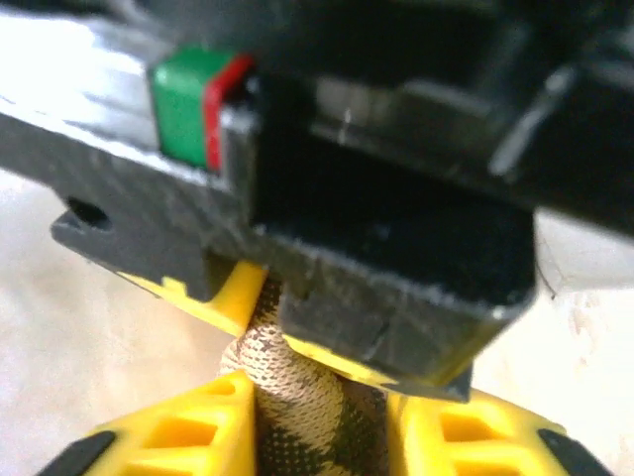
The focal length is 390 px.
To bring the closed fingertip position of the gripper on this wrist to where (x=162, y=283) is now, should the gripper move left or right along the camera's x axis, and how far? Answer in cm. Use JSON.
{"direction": "left", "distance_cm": 2.2}

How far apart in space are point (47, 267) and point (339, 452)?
8.6cm

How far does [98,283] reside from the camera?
106 mm

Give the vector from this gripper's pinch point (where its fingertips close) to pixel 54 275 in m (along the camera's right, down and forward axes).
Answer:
(-0.070, -0.027, 0.008)

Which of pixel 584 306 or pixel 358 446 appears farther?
pixel 584 306

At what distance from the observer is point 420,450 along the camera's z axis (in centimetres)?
5.9

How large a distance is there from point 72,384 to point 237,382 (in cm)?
5.0

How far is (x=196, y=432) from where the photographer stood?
0.229 feet

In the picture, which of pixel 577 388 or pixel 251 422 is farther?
pixel 577 388

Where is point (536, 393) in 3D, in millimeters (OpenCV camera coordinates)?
(107, 74, 189)

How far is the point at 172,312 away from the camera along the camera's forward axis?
0.375ft

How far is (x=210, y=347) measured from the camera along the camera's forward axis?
0.385 ft

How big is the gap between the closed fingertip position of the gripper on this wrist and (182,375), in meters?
0.044

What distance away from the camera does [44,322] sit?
0.322 feet

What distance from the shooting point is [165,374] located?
0.360 ft

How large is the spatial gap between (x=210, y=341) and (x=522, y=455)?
3.44 inches

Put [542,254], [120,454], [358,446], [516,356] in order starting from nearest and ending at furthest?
1. [120,454]
2. [358,446]
3. [516,356]
4. [542,254]

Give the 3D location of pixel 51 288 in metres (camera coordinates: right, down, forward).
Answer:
(-0.069, 0.012, 0.100)

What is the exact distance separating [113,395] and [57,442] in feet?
0.049

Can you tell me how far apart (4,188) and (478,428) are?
0.123 m

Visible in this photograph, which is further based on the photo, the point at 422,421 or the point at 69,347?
the point at 69,347

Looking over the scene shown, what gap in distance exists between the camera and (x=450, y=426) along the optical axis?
6.9 cm

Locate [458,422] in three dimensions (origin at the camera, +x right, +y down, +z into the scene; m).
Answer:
(0.025, 0.032, 0.068)

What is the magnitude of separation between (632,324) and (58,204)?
31.9 cm

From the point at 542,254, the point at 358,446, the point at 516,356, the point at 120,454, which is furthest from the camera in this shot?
the point at 542,254

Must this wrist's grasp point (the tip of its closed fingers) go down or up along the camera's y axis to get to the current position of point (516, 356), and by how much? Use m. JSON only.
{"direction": "down", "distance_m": 0.020}

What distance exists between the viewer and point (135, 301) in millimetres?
110
